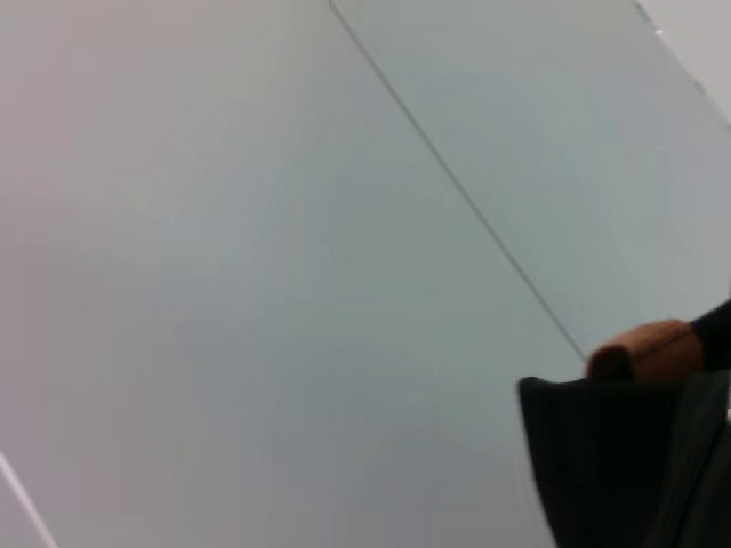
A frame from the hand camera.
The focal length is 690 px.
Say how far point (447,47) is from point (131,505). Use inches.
It's about 16.9 in.

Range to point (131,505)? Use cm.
Around 39.4 cm.

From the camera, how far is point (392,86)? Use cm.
Roughly 56.1 cm from the viewpoint.

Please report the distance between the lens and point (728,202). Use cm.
Looks like 65.5 cm.

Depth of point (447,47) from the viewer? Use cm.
It's about 59.1 cm away.

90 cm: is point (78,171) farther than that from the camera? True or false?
false

